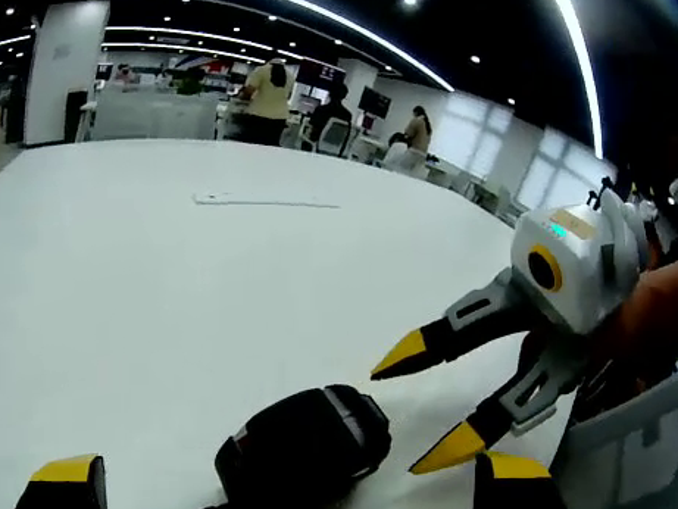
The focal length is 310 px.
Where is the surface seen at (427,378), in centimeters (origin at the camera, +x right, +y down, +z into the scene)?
(8.6, 11.4, 27.1)

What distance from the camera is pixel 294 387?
8.71 inches

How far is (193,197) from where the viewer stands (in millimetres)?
494

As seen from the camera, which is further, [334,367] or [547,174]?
[547,174]

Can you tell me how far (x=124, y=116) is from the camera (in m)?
0.88

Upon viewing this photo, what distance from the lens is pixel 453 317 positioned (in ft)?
0.73

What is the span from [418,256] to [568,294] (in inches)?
15.03

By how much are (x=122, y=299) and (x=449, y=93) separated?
287.74 inches

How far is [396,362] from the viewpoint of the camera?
21.3 cm

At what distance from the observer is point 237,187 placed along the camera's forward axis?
59.0 centimetres

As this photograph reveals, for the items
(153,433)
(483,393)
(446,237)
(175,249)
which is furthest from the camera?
(446,237)

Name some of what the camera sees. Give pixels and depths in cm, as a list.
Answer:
- black tape measure (303, 455): 10.7 cm

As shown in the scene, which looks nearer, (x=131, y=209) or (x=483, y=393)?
(x=483, y=393)

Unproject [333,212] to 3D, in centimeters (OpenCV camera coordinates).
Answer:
(-1.1, -8.1, 59.9)

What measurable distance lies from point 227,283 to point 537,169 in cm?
627.4

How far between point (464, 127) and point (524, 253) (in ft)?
22.41

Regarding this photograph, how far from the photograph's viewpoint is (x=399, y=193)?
0.95 metres

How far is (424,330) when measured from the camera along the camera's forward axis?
22.5cm
